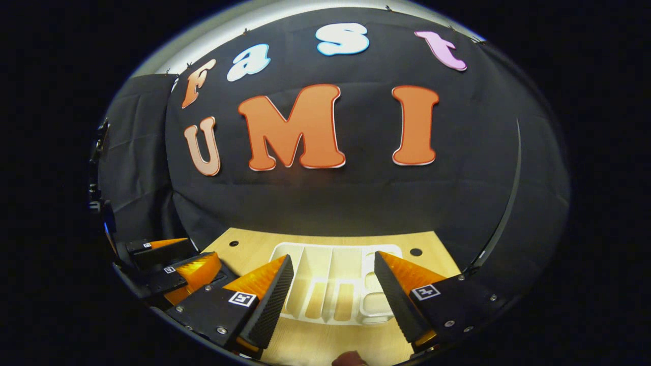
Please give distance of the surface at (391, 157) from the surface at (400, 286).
48.6 cm
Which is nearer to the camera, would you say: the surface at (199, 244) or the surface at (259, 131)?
the surface at (259, 131)
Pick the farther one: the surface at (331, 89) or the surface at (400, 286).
the surface at (331, 89)
